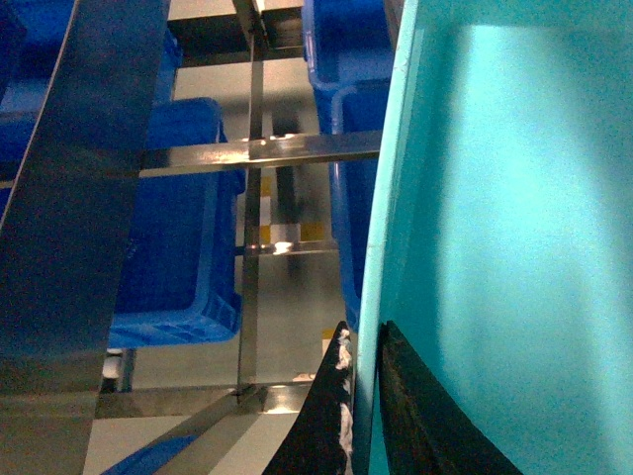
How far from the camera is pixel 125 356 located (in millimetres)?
599

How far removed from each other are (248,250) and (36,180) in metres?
0.46

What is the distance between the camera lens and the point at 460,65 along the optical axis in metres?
0.20

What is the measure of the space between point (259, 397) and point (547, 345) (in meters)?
0.45

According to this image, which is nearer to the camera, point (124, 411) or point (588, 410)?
point (588, 410)

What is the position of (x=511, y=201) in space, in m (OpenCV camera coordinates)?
(0.088, -0.022, 0.187)

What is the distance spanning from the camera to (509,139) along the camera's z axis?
19.5 cm

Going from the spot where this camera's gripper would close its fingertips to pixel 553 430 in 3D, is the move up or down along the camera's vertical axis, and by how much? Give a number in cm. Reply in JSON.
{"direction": "down", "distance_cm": 4.9}

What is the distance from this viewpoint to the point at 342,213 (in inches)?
19.25

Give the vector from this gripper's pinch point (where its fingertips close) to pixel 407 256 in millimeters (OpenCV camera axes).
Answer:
(29, -18, 80)

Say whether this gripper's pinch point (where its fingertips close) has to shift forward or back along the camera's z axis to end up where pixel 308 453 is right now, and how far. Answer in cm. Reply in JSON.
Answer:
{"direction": "back", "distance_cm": 3.8}

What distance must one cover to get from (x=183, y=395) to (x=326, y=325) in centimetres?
31.5

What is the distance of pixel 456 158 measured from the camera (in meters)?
0.19

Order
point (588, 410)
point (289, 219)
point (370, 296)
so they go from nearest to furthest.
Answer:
point (370, 296)
point (588, 410)
point (289, 219)

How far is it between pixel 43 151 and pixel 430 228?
194 millimetres

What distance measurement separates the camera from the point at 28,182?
0.621 feet

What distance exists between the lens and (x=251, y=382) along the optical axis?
1.895 feet

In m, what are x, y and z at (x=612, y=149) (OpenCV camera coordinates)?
(0.139, -0.047, 0.192)

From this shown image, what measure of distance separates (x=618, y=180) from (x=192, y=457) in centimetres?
34.5

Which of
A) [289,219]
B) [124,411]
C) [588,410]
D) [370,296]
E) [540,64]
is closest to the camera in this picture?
[370,296]

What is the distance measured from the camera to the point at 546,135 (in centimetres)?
19.6

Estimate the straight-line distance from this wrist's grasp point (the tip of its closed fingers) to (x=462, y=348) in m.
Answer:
0.08

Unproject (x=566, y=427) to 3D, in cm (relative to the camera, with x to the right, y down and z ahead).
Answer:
(9.5, 7.1, 15.6)

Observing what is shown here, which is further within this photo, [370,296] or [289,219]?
[289,219]

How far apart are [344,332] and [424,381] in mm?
21

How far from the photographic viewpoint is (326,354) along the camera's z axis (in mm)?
83

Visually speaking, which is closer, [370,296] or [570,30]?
[370,296]
